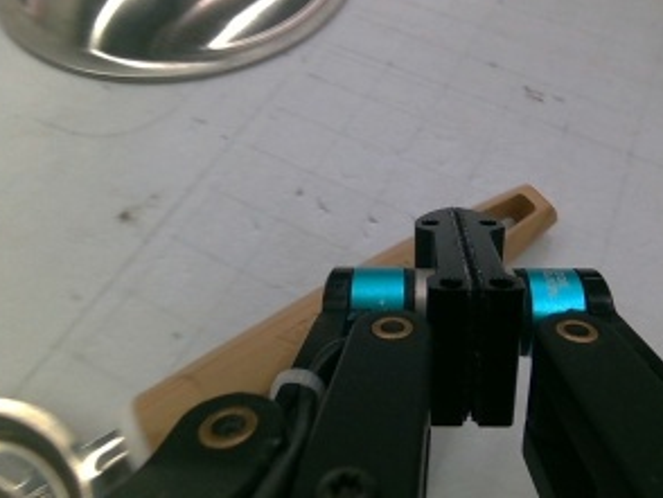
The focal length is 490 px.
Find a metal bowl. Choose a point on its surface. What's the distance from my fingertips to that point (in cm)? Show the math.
Where the fingertips would meet: pixel (452, 255), depth ≈ 11.2 cm
Metal bowl: pixel (125, 19), depth ≈ 18.5 cm
Ahead = object depth − fingertip depth = 18.5 − 11.2 = 7.3 cm
Right of the fingertips ≈ -11.8 cm
Down from the fingertips ≈ -8.6 cm
Total distance = √(ahead² + right² + down²) = √(7.3² + (-11.8)² + (-8.6)²) = 16.3 cm
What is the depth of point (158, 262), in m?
0.138
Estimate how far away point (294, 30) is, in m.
0.192
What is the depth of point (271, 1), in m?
0.198
